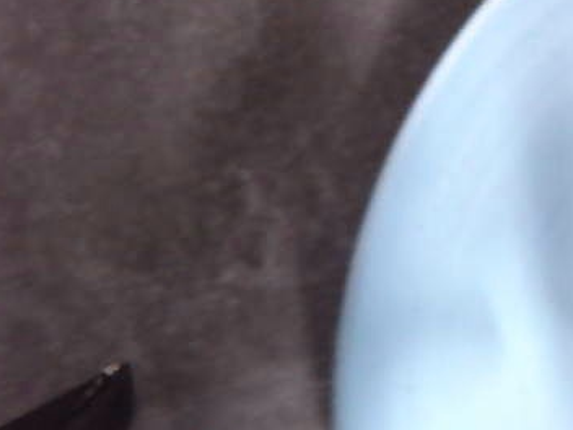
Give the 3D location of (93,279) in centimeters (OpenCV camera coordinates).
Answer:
(-3.6, 1.2, 14.4)

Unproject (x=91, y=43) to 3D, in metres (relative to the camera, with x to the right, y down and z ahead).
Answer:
(-0.035, -0.032, 0.144)

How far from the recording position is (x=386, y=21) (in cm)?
15.1

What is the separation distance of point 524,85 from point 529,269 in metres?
0.038

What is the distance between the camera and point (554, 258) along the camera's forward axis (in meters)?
0.150

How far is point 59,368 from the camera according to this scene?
143 millimetres

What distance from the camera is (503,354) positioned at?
0.149 m

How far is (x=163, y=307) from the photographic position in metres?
0.145

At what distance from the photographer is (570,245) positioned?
15.1 centimetres

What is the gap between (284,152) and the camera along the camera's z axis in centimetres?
14.8

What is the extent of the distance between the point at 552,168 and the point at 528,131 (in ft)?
0.035

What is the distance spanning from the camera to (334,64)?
0.490 feet

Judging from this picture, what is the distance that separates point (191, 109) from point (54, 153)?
26mm

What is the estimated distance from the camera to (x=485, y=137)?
140 mm

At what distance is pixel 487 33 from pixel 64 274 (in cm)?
9.0

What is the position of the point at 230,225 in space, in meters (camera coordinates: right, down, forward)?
(-0.011, 0.002, 0.147)

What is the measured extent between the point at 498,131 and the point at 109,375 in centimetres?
8.4

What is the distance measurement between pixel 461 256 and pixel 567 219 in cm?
2.5
